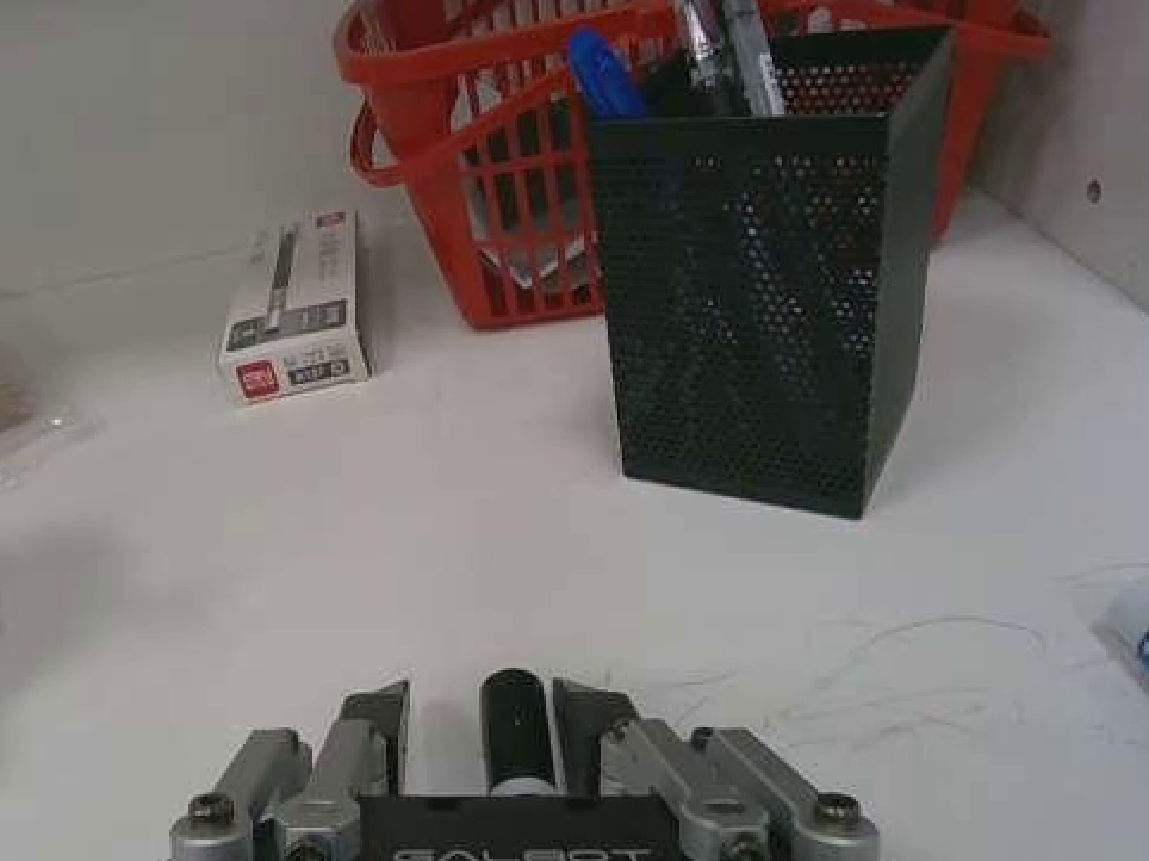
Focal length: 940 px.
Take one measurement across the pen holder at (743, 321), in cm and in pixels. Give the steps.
Physical size: about 12.5 cm
Endpoints: (724, 492), (776, 42)
Size in pixels = sqrt((776 - 724)^2 + (492 - 42)^2) = 453 px
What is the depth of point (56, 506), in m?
0.344
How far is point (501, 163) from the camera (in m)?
0.323
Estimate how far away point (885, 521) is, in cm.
25.1
